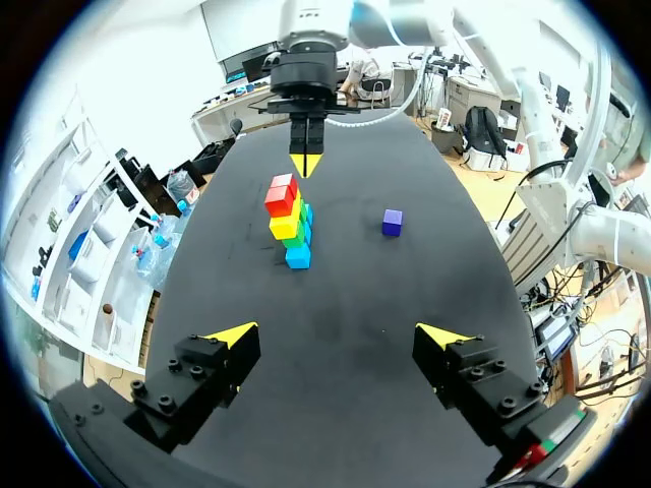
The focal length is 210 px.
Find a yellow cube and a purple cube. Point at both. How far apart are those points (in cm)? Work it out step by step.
Yellow cube: pixel (283, 228), depth ≈ 28.5 cm
Purple cube: pixel (392, 224), depth ≈ 33.1 cm
Gap across the image ≈ 16.1 cm
Depth gap = 33.1 − 28.5 = 4.6 cm
Distance = √(gap across the image² + depth gap²) = √(16.1² + 4.6²) = 16.7 cm
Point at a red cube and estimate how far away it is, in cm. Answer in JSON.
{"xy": [279, 200], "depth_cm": 26.5}
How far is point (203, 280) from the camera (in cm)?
35.4
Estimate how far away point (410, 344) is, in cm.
24.8
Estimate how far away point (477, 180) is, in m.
1.485
